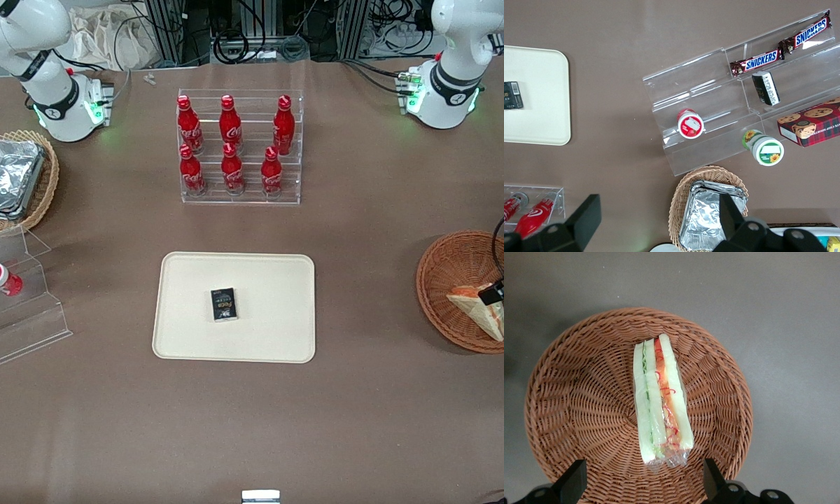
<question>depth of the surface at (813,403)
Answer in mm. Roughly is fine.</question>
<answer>~311 mm</answer>
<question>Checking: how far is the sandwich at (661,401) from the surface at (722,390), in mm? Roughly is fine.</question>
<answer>~104 mm</answer>
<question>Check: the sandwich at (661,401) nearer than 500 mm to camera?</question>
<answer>Yep</answer>
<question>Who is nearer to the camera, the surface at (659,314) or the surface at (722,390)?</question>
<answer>The surface at (659,314)</answer>
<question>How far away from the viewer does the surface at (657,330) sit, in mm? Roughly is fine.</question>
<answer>~254 mm</answer>
